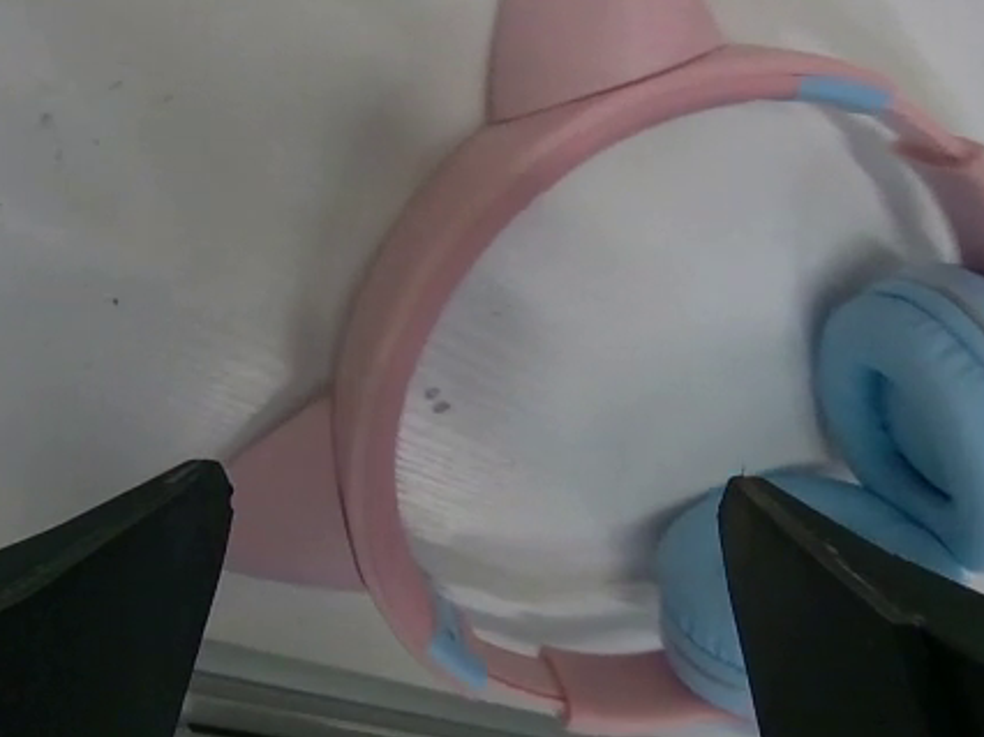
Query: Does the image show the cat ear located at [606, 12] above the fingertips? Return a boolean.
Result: true
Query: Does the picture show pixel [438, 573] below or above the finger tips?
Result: below
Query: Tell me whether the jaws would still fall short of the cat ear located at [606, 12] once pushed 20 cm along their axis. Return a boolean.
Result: false
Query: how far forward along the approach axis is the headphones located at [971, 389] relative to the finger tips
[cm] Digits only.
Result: 5.2
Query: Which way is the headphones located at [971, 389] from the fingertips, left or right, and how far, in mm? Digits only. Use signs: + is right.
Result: 115
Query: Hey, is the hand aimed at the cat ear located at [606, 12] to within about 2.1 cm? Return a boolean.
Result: false
